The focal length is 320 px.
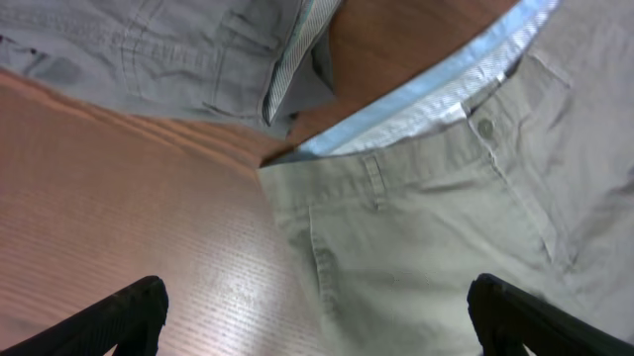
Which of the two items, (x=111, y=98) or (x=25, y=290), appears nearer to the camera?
(x=111, y=98)

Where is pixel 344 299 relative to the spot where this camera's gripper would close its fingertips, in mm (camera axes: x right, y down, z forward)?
(24, 79, 205)

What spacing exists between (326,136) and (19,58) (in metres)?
0.248

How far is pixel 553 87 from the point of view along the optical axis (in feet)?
0.984

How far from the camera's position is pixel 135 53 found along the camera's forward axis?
225 millimetres

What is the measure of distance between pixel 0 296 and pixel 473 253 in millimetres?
433

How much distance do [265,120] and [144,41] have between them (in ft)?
0.329

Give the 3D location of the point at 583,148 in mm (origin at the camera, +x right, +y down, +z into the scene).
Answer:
(253, -29, 304)

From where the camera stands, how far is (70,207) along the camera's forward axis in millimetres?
285

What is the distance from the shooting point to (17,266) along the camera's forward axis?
28.6cm

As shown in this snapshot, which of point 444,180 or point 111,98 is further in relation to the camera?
point 444,180

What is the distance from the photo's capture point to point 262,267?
29.6 centimetres

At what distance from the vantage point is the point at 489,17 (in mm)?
294

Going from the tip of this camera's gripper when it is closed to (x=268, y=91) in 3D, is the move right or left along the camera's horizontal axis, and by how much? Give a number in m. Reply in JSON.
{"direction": "left", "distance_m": 0.039}

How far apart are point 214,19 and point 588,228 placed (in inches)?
15.14

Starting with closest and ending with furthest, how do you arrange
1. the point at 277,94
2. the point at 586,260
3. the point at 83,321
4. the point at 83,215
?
the point at 83,321 < the point at 277,94 < the point at 83,215 < the point at 586,260

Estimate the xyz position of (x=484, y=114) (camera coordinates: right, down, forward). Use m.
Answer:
(0.154, -0.060, 0.299)

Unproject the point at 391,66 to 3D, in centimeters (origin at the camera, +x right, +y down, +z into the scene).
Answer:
(6.6, -10.2, 29.3)

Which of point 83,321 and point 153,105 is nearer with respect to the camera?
point 83,321

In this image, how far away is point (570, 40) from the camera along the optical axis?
29.8 centimetres

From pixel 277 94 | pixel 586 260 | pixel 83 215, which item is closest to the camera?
pixel 277 94

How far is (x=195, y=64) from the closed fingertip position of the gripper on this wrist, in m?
0.201

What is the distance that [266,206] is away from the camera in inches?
11.55

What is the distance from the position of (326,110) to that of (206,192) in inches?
5.17

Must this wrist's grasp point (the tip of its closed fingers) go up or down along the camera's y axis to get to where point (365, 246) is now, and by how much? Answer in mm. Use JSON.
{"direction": "down", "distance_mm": 30}

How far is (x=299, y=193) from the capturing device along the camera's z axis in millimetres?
294

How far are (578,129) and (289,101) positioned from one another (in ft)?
0.900
